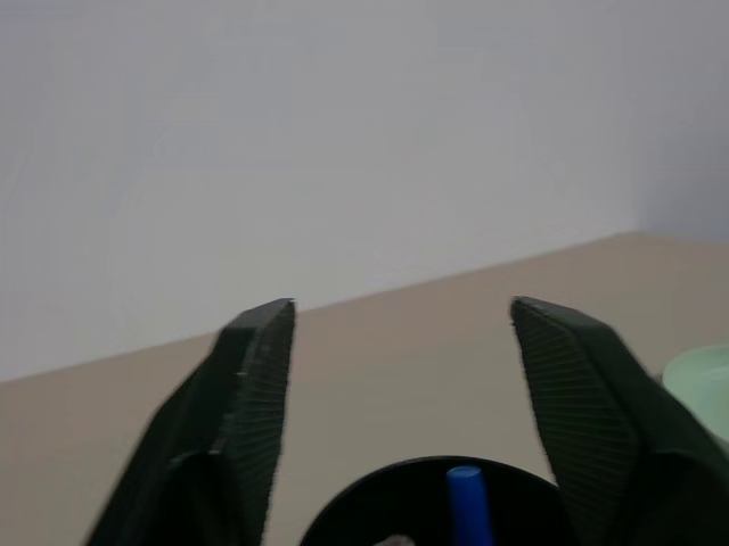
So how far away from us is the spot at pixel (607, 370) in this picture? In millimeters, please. 67mm
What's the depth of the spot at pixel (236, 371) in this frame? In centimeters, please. 7cm
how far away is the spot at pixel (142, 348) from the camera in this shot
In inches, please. 22in
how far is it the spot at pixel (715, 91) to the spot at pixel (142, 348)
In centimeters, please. 109cm
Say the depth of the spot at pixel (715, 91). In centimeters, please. 84cm
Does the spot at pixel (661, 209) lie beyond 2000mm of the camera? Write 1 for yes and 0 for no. 0
